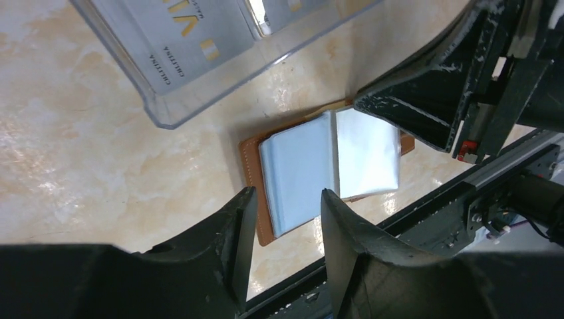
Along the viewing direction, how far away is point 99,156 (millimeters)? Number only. 180
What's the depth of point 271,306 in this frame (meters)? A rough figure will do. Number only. 0.32
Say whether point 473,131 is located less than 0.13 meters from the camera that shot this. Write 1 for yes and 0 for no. 0
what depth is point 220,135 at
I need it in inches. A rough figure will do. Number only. 8
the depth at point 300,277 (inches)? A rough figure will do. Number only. 12
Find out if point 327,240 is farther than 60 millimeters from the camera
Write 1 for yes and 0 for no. 1
